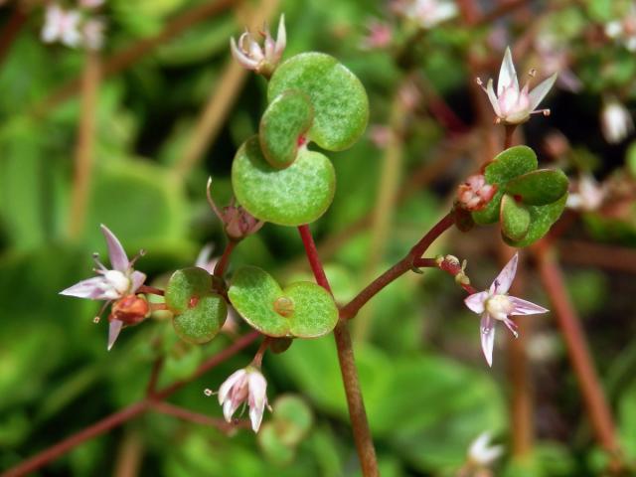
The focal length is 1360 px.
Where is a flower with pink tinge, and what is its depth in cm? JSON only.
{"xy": [110, 281], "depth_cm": 12.5}
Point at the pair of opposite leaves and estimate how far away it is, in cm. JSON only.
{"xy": [287, 134], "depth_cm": 11.5}
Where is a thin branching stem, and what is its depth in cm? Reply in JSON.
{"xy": [397, 268], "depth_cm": 12.1}
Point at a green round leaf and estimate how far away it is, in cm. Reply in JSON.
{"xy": [281, 305], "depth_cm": 12.1}
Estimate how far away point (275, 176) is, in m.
0.12
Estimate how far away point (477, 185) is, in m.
0.12
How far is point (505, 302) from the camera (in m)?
0.12
